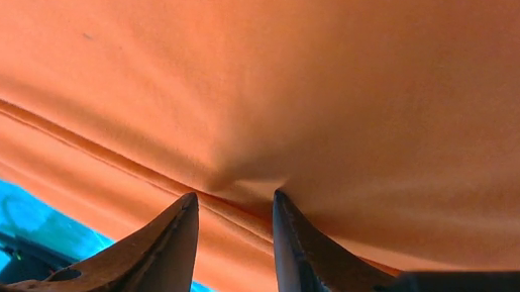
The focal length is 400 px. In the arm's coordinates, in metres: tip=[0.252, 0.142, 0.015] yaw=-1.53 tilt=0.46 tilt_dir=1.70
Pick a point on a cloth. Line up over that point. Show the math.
Cloth: at (364, 64)
Spot straight below the gripper: (235, 201)
Error right in the image ≈ 0.032 m
Error up in the image ≈ 0.074 m
Image right, in the arm's axes = (cos(yaw), sin(yaw)) = (cos(-1.53), sin(-1.53)) = (0.041, -0.999)
Image up, in the arm's axes = (-sin(yaw), cos(yaw)) = (0.999, 0.041)
Move = error right × image right + error up × image up = 0.032 × (0.041, -0.999) + 0.074 × (0.999, 0.041) = (0.075, -0.029) m
Target = tip + move = (0.252, 0.142) + (0.075, -0.029) = (0.327, 0.113) m
Length of the move = √(0.075² + (-0.029)²) = 0.080 m
Lined up to begin with (within 0.02 m)? 0.080 ≥ 0.02, so no
